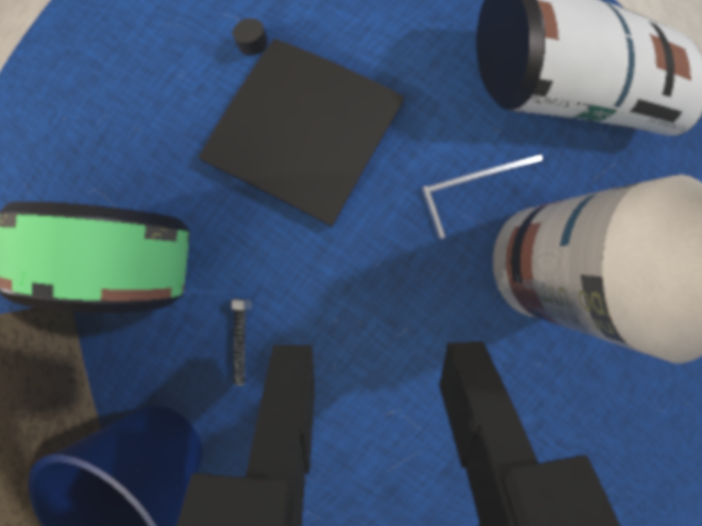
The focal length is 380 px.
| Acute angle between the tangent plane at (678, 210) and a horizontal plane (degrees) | 61 |
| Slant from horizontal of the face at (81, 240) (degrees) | 33 |
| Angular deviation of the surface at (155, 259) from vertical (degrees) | 20 |
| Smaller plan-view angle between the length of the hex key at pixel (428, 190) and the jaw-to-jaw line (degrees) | 19 |
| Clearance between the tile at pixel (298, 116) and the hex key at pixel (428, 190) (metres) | 0.03 |
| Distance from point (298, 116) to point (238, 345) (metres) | 0.11 |
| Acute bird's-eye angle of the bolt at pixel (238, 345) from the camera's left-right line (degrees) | 86 |
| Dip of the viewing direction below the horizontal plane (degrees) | 87 |
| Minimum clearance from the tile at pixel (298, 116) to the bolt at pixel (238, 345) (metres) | 0.05 |
